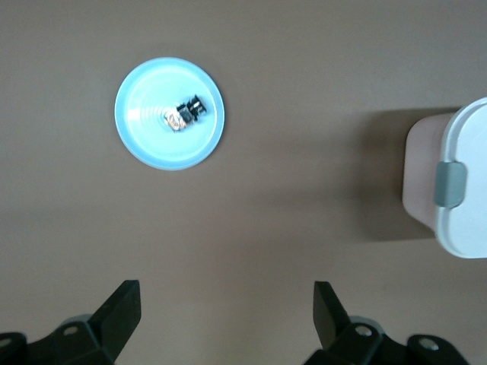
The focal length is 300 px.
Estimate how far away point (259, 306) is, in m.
0.606
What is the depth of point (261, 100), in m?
0.523
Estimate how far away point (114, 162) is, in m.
0.529
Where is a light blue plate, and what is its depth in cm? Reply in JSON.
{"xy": [161, 84], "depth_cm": 49.9}
